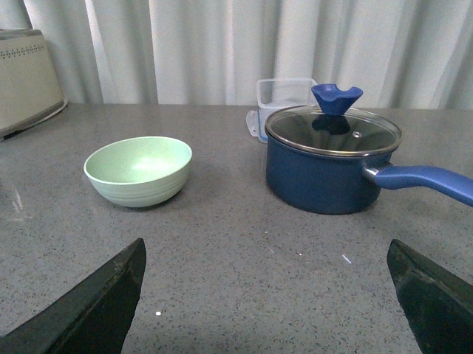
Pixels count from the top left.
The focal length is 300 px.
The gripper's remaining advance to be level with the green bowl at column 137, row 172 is 29.5 centimetres.
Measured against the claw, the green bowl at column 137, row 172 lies left.
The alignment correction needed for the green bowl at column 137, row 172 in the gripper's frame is 15.2 centimetres to the left and 13.2 centimetres down.
